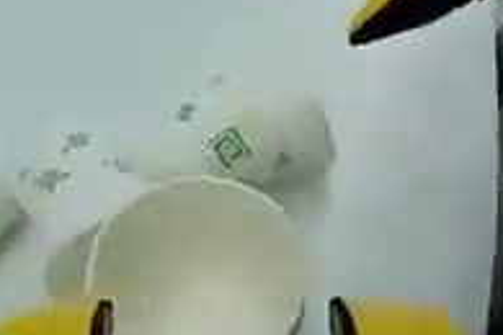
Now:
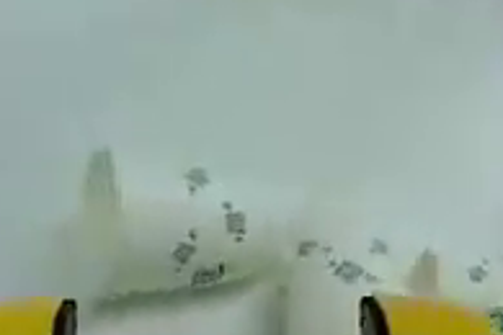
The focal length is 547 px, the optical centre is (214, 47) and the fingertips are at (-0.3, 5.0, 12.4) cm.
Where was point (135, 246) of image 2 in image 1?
out of view
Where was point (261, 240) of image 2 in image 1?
out of view
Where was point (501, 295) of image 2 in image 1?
[217, 121]
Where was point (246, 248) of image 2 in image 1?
out of view
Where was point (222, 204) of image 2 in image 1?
out of view
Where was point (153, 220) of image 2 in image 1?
out of view
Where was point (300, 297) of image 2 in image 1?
[32, 221]
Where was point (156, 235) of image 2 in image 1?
out of view
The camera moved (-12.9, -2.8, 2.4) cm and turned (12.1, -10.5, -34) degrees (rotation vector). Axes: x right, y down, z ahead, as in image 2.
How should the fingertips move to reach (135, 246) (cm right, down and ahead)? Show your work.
In image 1: out of view, so can't triangulate
Estimated depth ≈ 21.1 cm
Right of the camera ≈ -3.2 cm
Down from the camera ≈ 8.1 cm
From the fingertips = (right, down, depth) − fingertips = (-3.2, 8.1, 21.1) − (-0.3, 5.0, 12.4) = (-2.9, 3.1, 8.7) cm
Is that point where the fingertips would close? no
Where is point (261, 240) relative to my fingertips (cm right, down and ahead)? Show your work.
In image 1: out of view, so can't triangulate
Estimated depth ≈ 23.9 cm
Right of the camera ≈ 2.1 cm
Down from the camera ≈ 8.9 cm
From the fingertips = (right, down, depth) − fingertips = (2.1, 8.9, 23.9) − (-0.3, 5.0, 12.4) = (2.4, 3.9, 11.5) cm
Is that point where the fingertips would close? no
